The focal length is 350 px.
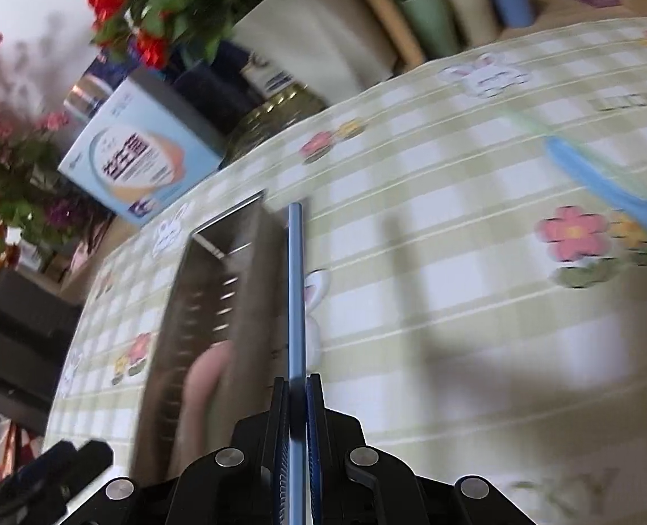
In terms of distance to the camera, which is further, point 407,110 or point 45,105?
point 45,105

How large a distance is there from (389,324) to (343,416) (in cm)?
10.9

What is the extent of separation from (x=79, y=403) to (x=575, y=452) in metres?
0.53

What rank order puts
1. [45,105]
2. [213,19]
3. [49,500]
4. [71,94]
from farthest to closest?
[45,105], [71,94], [213,19], [49,500]

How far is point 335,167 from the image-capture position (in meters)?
0.32

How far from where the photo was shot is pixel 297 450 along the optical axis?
0.338ft

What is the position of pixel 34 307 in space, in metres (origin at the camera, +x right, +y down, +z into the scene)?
(-0.686, 0.084, 0.626)

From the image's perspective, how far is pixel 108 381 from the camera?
349 millimetres

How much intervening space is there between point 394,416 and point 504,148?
19.8 cm

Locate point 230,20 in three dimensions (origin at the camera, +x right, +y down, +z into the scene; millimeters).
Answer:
(-86, -251, 288)

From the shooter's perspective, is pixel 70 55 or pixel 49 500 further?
pixel 70 55

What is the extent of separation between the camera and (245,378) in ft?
0.65

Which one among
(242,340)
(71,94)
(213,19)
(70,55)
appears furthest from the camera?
(70,55)

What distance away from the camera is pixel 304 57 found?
377 millimetres

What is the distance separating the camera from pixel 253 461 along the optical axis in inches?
2.86

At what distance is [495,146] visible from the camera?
231mm

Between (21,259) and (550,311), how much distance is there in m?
1.41

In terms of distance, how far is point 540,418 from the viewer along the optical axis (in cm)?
12.3

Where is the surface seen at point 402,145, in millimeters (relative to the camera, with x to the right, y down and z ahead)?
(69, -103, 289)

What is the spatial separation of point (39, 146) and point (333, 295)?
0.99 metres

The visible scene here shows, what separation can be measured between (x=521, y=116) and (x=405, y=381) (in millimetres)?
224

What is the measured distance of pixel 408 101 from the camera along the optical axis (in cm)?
32.8

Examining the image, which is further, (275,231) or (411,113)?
(411,113)
